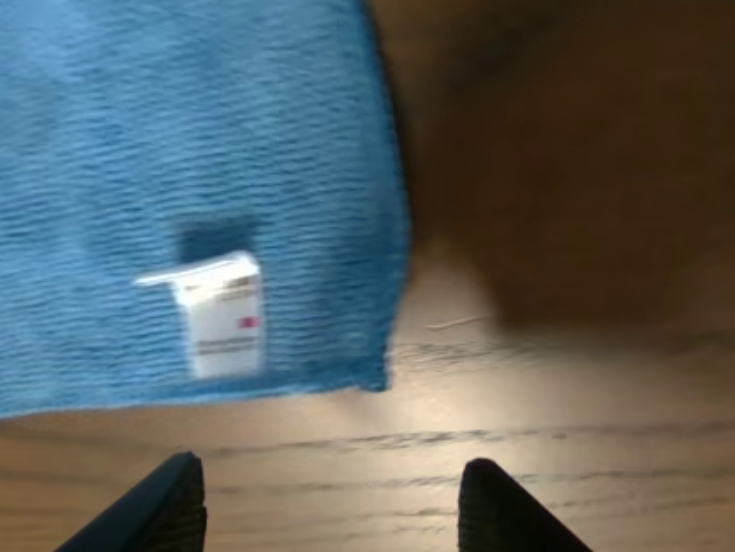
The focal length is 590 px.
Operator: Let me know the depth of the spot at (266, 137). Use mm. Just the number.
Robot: 117
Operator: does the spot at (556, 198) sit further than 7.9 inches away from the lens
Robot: no
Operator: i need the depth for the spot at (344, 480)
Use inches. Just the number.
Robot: 5.4
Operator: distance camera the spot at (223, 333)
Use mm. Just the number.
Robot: 131
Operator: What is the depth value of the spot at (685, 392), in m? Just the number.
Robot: 0.114
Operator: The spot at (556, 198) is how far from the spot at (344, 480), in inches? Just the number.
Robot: 3.1
